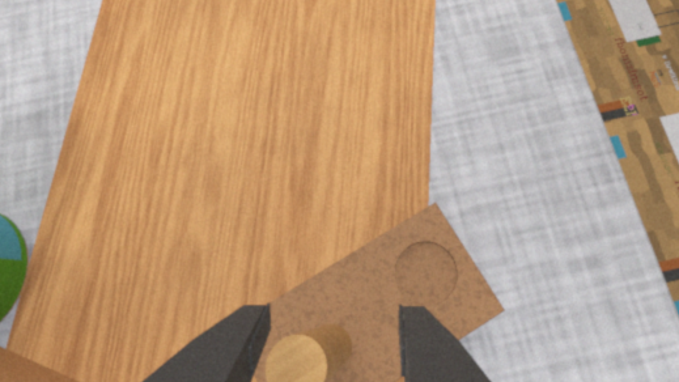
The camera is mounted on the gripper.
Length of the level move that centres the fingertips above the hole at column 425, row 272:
0.03 metres
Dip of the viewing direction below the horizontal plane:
75 degrees
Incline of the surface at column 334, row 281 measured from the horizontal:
0 degrees
